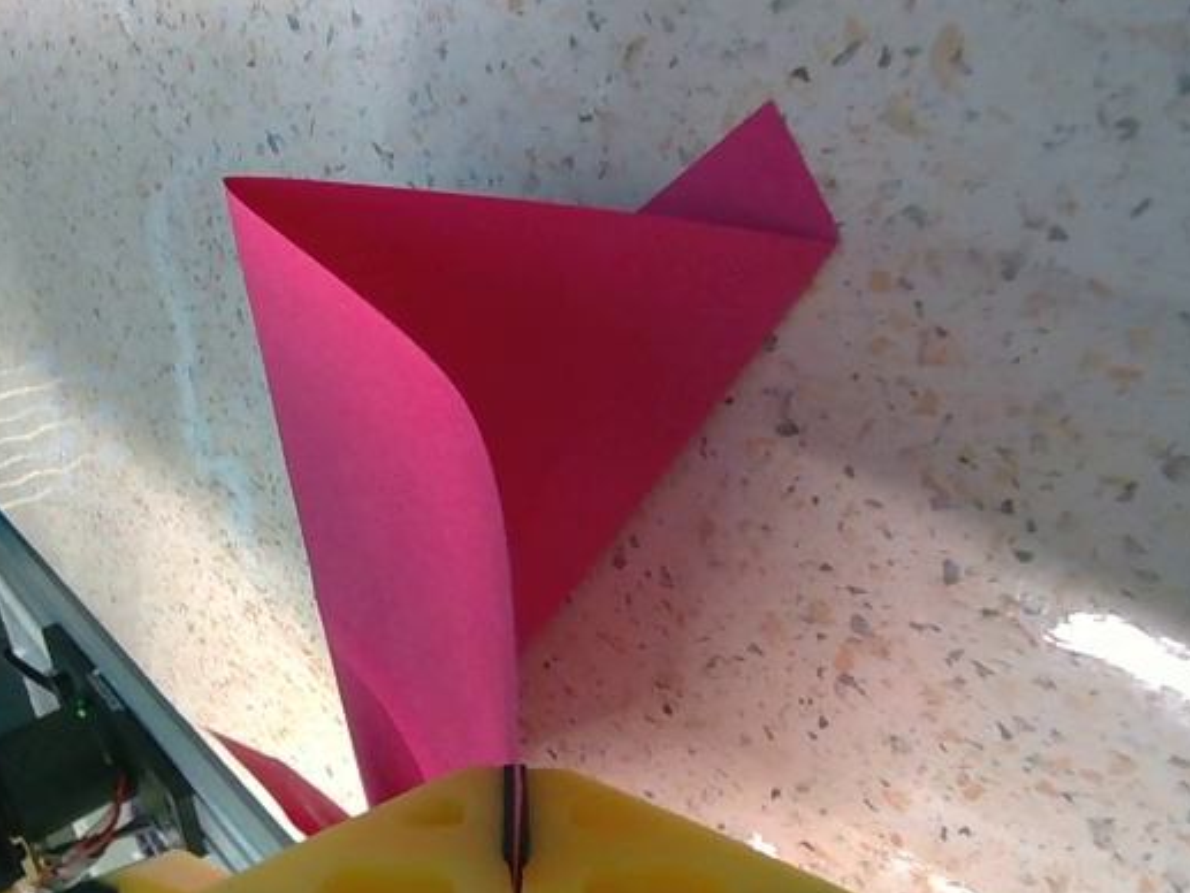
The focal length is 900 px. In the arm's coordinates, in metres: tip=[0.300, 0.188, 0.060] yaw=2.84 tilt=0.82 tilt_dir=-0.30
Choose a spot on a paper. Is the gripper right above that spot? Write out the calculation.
Paper: pixel (491, 369)
Going straight down, the gripper lands at: (802, 610)
Gap right in the image ≈ -0.024 m
Gap up in the image ≈ 0.037 m
Image right, in the arm's axes = (cos(yaw), sin(yaw)) = (cos(2.84), sin(2.84)) = (-0.955, 0.297)
Image up, in the arm's axes = (-sin(yaw), cos(yaw)) = (-0.297, -0.955)
Move = gap right × image right + gap up × image up = -0.024 × (-0.955, 0.297) + 0.037 × (-0.297, -0.955) = (0.012, -0.042) m
New position = tip + move = (0.300, 0.188) + (0.012, -0.042) = (0.312, 0.146) m
Length of the move = √(0.012² + (-0.042)²) = 0.044 m
Lined up (within 0.02 m)? 0.044 ≥ 0.02, so no
